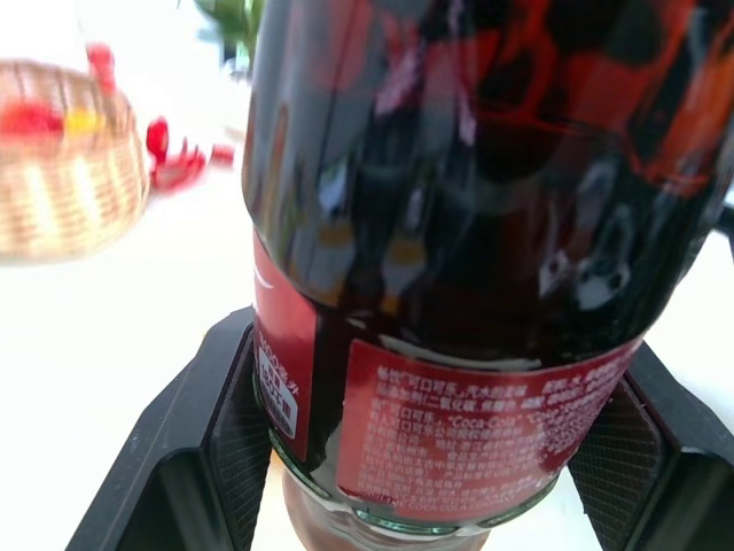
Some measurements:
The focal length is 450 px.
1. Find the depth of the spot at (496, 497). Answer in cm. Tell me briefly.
I'd say 6.1 centimeters.
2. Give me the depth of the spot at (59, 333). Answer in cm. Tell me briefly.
About 31.7 centimeters from the camera.
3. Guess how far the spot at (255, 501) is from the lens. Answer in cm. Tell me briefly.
Around 7.2 centimeters.
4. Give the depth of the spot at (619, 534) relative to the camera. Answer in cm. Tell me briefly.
About 6.3 centimeters.
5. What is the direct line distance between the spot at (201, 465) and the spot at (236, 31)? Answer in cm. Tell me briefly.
roughly 58.1 centimeters
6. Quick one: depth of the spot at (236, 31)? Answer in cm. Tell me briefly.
I'd estimate 52.8 centimeters.
